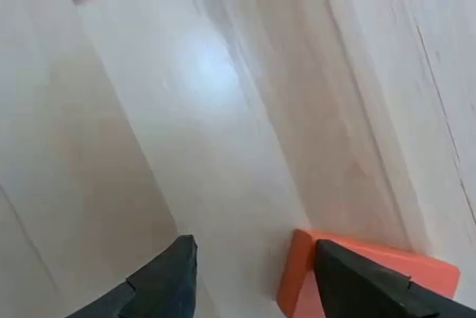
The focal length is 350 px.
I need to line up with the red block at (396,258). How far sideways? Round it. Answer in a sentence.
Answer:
The left/right gap between the gripper fingers and the red block at (396,258) measures 2 inches right.
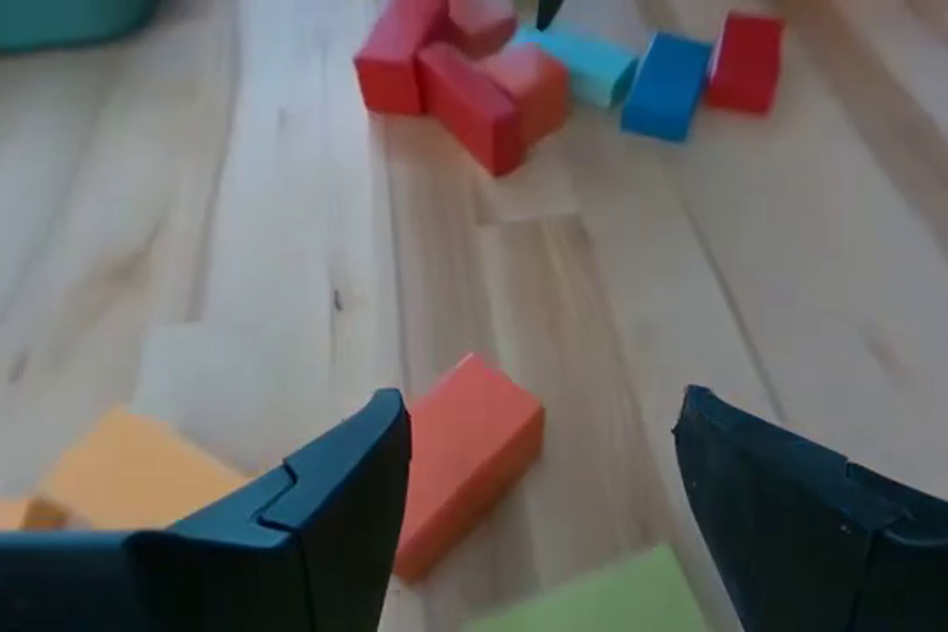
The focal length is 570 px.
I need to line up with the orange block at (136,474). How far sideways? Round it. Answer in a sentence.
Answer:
The left/right gap between the gripper fingers and the orange block at (136,474) measures 4 inches left.
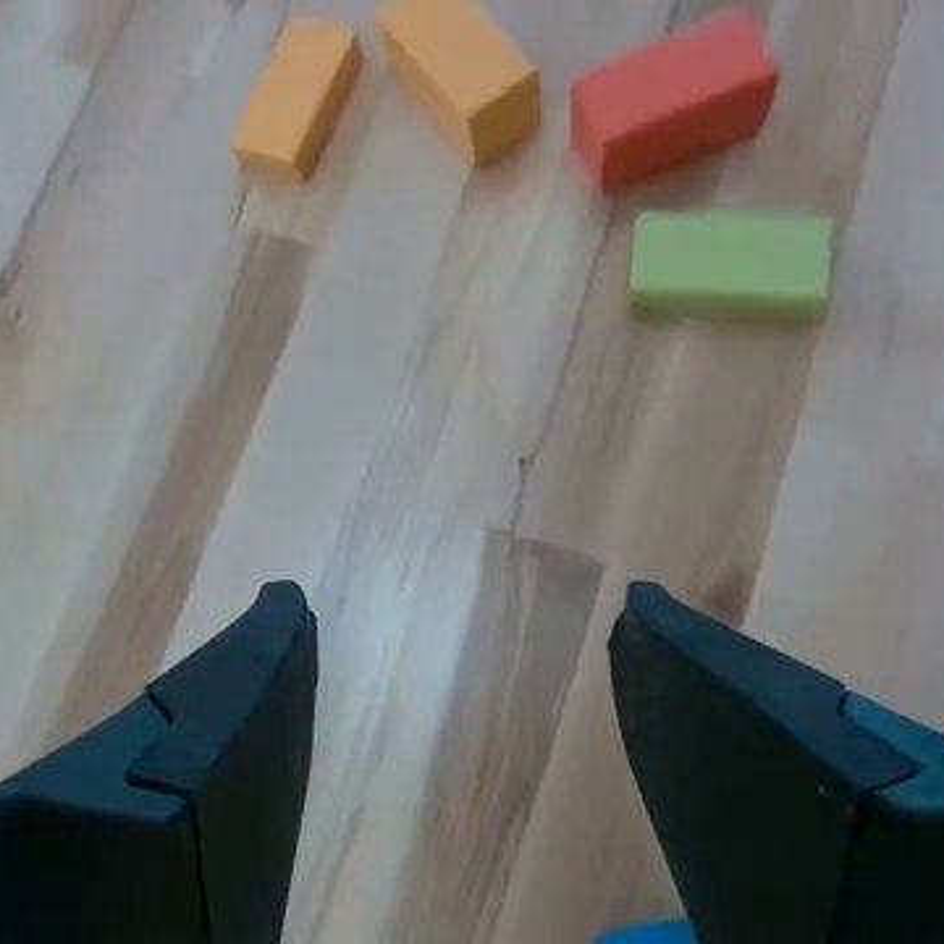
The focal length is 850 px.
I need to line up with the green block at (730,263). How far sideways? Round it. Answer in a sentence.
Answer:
The left/right gap between the gripper fingers and the green block at (730,263) measures 4 inches right.
